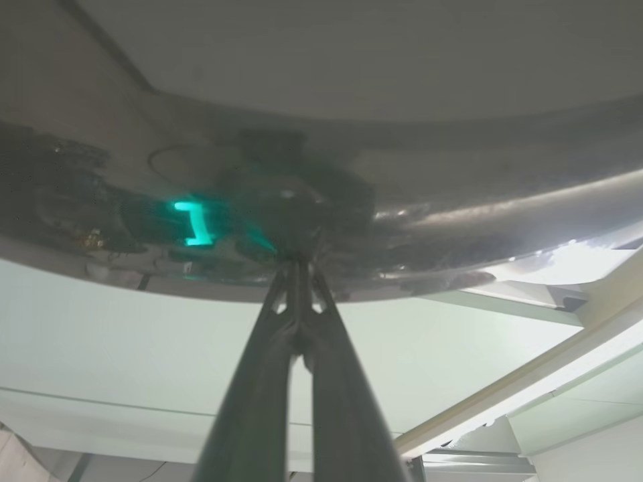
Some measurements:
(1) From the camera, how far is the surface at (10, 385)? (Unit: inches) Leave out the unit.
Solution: 20.2
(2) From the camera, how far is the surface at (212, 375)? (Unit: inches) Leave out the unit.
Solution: 17.2
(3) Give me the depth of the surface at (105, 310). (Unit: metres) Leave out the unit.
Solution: 0.330
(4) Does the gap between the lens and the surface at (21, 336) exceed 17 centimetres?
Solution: Yes
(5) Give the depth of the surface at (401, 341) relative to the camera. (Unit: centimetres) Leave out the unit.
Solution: 35.6
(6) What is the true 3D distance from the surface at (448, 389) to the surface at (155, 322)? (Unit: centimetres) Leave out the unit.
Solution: 39.2
